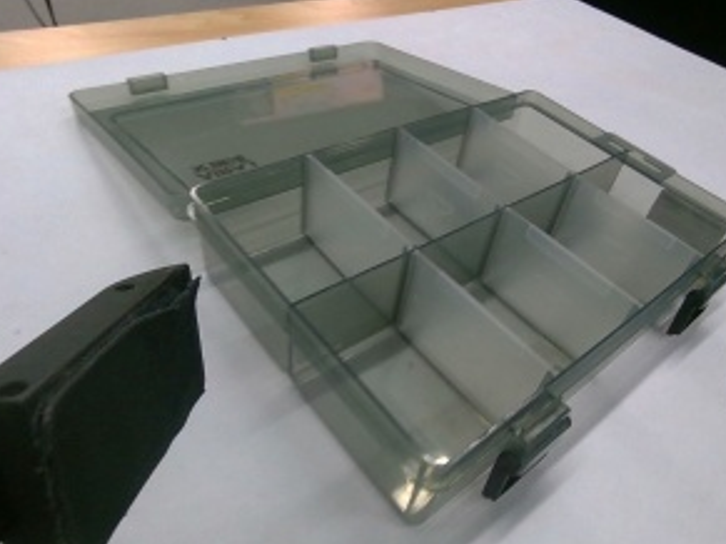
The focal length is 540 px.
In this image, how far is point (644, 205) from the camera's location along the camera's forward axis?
0.258m

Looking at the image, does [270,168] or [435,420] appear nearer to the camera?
[435,420]

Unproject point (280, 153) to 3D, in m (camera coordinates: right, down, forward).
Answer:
(-0.042, -0.062, 0.288)

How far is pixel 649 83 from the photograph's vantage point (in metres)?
0.427

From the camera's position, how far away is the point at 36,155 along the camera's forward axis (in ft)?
0.880

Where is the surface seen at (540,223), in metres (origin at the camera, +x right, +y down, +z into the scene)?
(0.080, -0.022, 0.237)

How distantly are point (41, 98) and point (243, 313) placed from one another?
0.195 m

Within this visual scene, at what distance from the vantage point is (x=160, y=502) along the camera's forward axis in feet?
0.519

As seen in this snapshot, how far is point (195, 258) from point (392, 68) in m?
0.212

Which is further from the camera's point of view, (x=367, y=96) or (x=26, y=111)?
(x=367, y=96)

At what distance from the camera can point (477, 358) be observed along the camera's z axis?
17.6 centimetres

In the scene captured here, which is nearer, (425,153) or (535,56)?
(425,153)

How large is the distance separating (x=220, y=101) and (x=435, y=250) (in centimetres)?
18.4

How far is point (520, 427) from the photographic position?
0.145 m

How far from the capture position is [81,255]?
8.85 inches

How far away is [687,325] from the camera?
21.9 centimetres

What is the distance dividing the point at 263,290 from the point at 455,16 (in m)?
0.410

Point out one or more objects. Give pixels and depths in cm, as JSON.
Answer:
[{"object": "black latch", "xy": [522, 452], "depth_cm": 14.6}]
